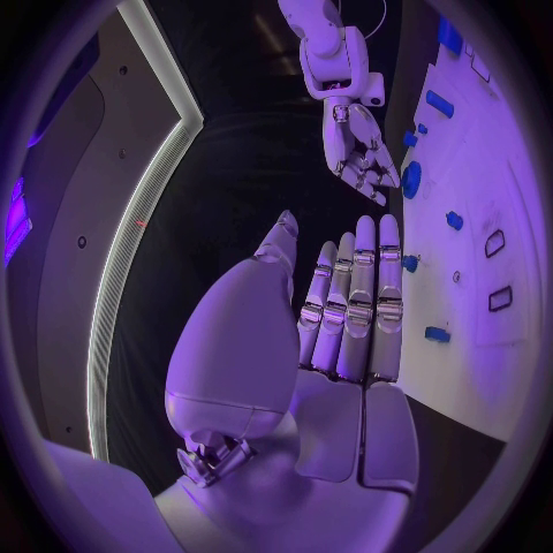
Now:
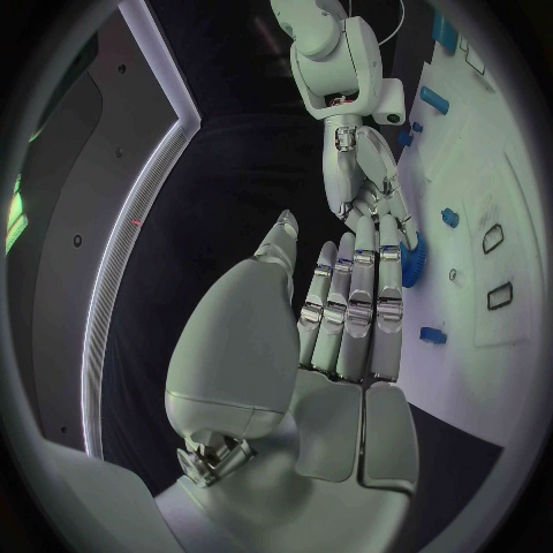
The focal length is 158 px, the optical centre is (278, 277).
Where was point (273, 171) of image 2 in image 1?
[277, 169]
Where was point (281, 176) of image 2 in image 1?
[285, 175]
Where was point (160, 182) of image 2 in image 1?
[163, 182]
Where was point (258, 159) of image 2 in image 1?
[261, 158]
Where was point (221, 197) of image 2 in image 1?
[225, 196]
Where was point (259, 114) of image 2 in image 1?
[262, 113]
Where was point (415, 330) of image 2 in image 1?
[419, 329]
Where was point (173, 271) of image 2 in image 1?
[177, 270]
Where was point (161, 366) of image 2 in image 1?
[167, 365]
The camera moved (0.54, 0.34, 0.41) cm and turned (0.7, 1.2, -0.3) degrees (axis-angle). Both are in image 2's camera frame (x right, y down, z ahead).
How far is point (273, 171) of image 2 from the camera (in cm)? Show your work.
Match in image 1: (277, 169)
Lens distortion: too large to triangulate
Estimated depth ≈ 78.1 cm
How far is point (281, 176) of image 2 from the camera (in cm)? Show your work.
Match in image 1: (285, 175)
Lens distortion: too large to triangulate
Estimated depth ≈ 75.7 cm
